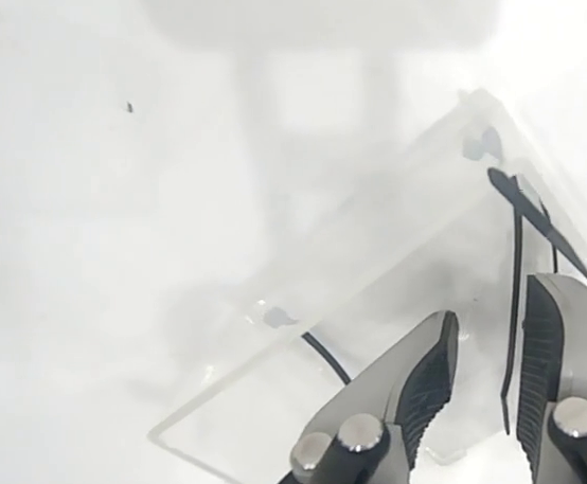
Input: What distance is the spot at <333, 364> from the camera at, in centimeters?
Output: 13.9 cm
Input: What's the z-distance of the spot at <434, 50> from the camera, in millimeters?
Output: 98 mm
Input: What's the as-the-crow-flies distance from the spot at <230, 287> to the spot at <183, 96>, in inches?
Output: 1.8 in
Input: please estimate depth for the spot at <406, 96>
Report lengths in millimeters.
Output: 104 mm
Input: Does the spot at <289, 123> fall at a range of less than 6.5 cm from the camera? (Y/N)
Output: N
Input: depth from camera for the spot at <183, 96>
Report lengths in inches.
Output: 4.7 in
